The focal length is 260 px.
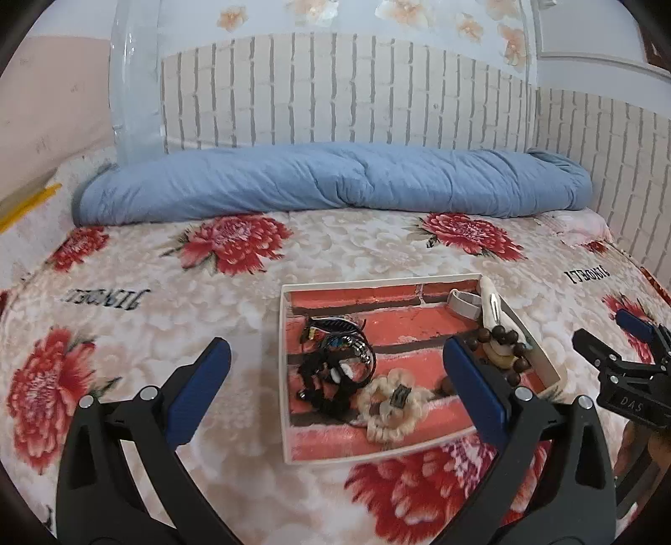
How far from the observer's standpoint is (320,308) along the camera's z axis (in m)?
0.36

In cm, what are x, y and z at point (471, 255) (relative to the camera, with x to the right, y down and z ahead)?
(28.6, -2.4, 49.2)

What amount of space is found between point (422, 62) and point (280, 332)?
3.785ft

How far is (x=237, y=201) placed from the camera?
61.9 centimetres

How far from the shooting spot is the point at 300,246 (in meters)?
0.52

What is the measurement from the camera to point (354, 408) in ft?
0.78

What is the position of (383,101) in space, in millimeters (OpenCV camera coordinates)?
(199, -678, 895)

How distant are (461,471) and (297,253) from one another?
1.444 ft

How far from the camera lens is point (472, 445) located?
0.19 meters

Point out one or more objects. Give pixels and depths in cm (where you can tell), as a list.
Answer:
- white tray (284, 369): 25.7 cm
- rolled blue duvet (327, 184): 64.1 cm
- white hair clip (490, 306): 30.6 cm
- grey band (463, 304)
- brown bead bracelet (510, 356)
- cream scrunchie (392, 404): 22.8 cm

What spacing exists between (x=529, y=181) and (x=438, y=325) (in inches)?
28.10

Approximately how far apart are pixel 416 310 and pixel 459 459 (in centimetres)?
22.5

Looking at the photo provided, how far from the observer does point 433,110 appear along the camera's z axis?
3.028 ft

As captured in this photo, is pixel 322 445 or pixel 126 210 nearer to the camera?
pixel 322 445

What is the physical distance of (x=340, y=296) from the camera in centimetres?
37.3

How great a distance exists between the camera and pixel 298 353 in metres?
0.30

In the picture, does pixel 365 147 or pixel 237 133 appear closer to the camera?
pixel 365 147

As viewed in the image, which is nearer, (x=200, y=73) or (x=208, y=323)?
(x=208, y=323)
